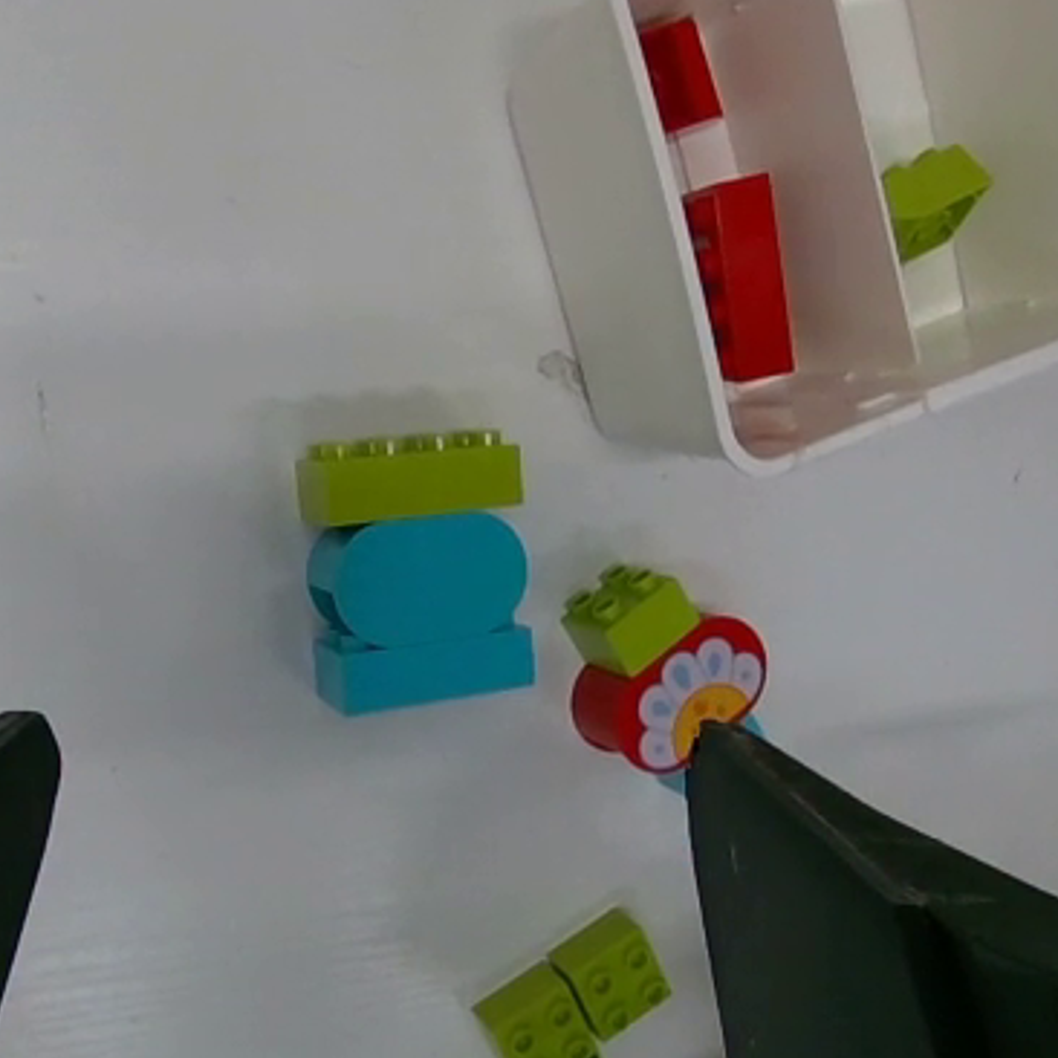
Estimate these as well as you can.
- Trimming the picture strip by strip from its top, does the lime green lego at [429, 475] survive longer than the lime brick at [536, 1027]?
= no
- In a NumPy image array indexed as img[row, col] with row 0 at the top, is the row index of the lime brick at [536, 1027] larger than that of the lime green lego at [429, 475]?
= yes
